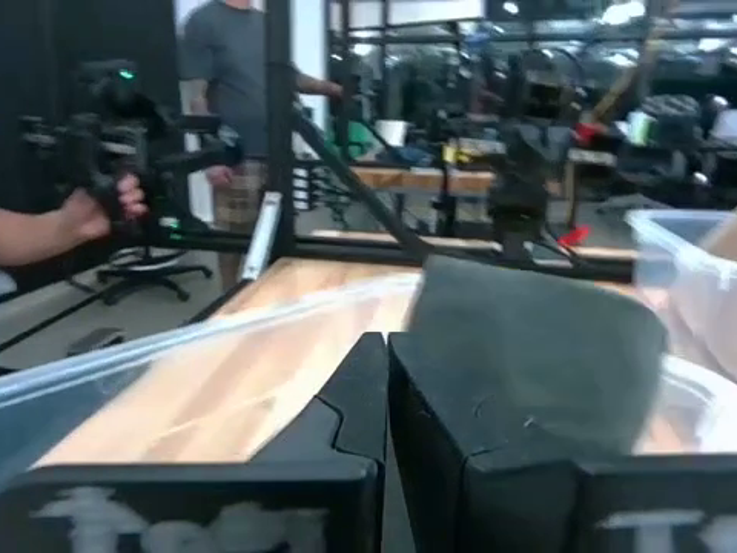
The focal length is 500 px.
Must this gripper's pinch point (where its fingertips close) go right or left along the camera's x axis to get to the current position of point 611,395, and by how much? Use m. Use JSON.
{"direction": "right", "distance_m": 0.061}

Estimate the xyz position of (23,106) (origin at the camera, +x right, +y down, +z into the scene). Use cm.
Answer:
(-160.5, -79.0, 223.4)

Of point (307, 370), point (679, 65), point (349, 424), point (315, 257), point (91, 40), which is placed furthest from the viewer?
point (679, 65)

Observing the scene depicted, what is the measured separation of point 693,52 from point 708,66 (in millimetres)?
159

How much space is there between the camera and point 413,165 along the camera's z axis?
1862 millimetres

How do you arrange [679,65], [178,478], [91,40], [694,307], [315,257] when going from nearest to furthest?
[178,478], [694,307], [315,257], [91,40], [679,65]

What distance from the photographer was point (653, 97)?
3923 mm

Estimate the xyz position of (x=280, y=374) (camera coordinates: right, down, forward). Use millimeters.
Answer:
(-85, 93, 473)

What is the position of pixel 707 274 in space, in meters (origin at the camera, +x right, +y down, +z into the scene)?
(0.231, -0.002, 0.348)

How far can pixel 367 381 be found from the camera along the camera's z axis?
3.17 inches

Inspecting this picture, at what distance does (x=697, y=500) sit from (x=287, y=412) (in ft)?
1.32

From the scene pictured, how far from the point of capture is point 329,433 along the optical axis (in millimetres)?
64

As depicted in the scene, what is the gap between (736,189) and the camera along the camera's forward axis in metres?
4.19

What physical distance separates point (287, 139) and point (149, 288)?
100.51 inches

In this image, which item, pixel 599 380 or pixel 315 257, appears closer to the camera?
pixel 599 380

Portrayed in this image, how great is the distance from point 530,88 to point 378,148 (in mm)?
1523

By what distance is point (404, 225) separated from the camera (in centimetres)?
78.0

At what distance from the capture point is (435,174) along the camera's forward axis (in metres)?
1.74

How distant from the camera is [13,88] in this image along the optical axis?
2.17 meters

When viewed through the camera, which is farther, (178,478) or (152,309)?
(152,309)

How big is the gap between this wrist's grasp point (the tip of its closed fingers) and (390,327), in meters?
0.47

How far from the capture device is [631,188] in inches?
170.17

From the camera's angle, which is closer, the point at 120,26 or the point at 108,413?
the point at 108,413

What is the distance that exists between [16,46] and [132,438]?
2.53m

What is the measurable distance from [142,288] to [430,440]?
10.579 feet

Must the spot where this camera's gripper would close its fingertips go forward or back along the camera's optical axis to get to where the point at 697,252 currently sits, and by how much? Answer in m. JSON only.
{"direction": "forward", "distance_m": 0.253}

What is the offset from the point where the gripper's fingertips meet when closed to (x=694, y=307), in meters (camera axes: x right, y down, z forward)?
(0.234, 0.005, 0.265)
